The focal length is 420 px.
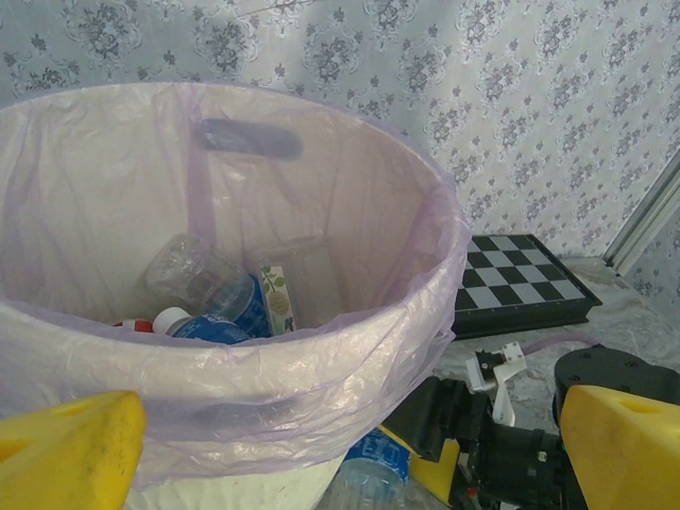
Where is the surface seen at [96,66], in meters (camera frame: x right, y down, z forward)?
(-0.254, -0.193, 0.420)

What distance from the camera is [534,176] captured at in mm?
678

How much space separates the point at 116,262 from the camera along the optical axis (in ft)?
1.13

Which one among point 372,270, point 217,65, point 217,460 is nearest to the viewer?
point 217,460

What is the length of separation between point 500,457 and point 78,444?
29.8 cm

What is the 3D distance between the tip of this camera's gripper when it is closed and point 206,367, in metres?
0.06

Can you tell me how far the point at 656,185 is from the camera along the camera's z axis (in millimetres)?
765

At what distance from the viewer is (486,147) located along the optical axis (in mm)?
614

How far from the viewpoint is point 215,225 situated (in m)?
0.40

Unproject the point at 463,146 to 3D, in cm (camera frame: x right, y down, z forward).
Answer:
(17.2, -15.8, 60.2)

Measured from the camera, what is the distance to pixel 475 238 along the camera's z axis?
71.3 centimetres

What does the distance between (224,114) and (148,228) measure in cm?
11.9

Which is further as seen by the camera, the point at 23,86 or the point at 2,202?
the point at 23,86

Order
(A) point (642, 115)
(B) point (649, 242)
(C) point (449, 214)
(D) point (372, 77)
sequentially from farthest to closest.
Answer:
(B) point (649, 242), (A) point (642, 115), (D) point (372, 77), (C) point (449, 214)

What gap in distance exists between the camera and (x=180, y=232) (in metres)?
0.38

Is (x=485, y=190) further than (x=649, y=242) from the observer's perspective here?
No

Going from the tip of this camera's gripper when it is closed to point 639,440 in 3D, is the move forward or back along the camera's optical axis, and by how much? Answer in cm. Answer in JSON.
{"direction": "back", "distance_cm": 2.4}

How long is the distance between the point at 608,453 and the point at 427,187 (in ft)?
0.67

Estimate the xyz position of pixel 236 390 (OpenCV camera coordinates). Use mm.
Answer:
(-37, 46, 142)

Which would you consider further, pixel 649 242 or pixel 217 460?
pixel 649 242

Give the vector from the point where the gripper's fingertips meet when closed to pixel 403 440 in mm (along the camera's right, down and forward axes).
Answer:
(43, 106, 224)

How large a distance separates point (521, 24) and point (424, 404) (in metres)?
0.47

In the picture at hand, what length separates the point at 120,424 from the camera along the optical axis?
8.5 centimetres

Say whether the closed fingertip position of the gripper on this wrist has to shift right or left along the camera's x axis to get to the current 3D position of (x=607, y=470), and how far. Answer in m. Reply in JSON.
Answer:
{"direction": "right", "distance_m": 0.048}

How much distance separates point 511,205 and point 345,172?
0.46 meters

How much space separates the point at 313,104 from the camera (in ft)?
1.07

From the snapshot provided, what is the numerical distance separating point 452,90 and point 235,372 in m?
0.51
